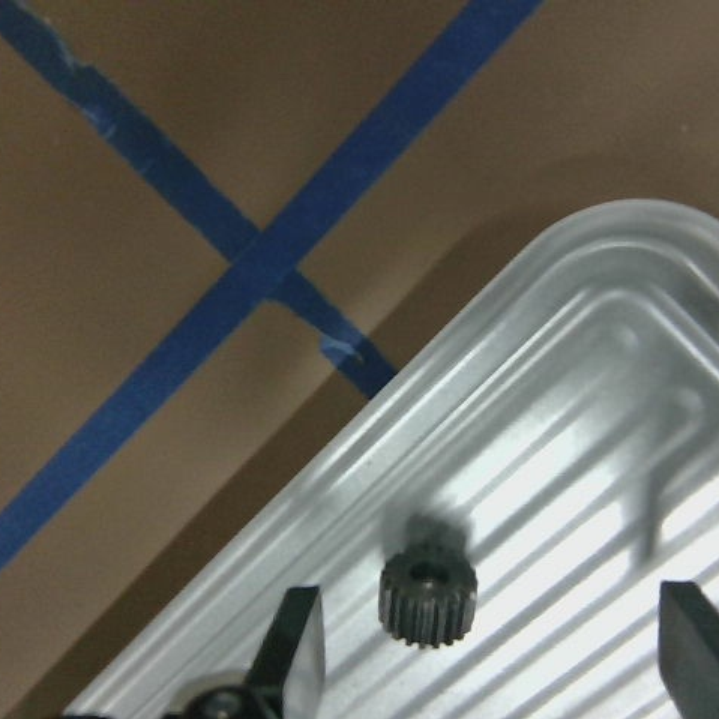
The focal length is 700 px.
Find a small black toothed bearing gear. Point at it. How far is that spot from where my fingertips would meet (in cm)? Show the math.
Where the fingertips would meet: at (488, 611), depth ≈ 16.0 cm
Small black toothed bearing gear: at (428, 581), depth ≈ 15.5 cm
Forward = object depth - fingertip depth = 15.5 - 16.0 = -0.5 cm
Right of the fingertips ≈ -1.4 cm
Down from the fingertips ≈ -0.8 cm
Distance = sqrt(forward^2 + right^2 + down^2) = sqrt((-0.5)^2 + (-1.4)^2 + (-0.8)^2) = 1.7 cm
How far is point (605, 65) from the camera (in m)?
0.131
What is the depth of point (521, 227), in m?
0.141
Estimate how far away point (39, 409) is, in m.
0.162
